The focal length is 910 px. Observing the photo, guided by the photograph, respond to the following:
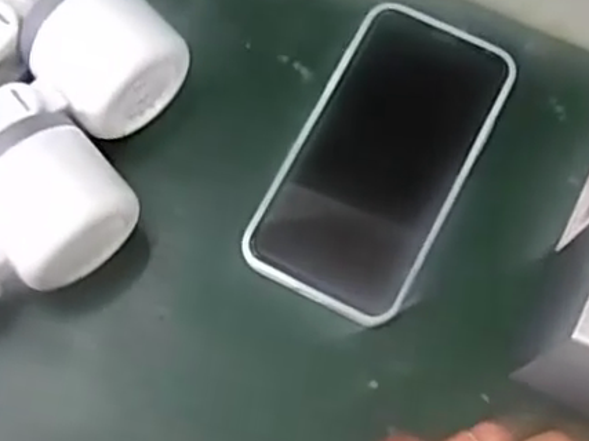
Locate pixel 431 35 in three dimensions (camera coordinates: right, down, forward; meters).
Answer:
(0.062, -0.085, 0.430)

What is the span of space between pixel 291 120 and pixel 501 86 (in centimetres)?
9.6

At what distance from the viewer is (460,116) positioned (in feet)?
1.370

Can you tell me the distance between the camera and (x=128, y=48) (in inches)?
14.41

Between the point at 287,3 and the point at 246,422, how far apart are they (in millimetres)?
204

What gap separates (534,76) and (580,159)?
4.4cm

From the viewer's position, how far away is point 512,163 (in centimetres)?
42.5

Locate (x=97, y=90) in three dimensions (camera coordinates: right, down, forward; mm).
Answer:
(-82, -54, 372)

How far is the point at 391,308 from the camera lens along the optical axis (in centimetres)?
39.0

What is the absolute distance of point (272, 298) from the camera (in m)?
0.389

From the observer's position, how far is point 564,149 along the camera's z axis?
1.417ft

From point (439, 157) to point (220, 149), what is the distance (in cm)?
9.8

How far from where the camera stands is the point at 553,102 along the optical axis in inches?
17.15

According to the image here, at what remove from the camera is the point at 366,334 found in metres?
0.387

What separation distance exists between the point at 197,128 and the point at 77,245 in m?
0.092

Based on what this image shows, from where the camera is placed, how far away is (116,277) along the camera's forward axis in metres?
0.388

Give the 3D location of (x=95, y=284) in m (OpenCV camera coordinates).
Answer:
(-0.086, 0.028, 0.385)

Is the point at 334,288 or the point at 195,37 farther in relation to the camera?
the point at 195,37

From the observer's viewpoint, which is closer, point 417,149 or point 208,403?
point 208,403

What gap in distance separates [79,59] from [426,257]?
16.9 centimetres
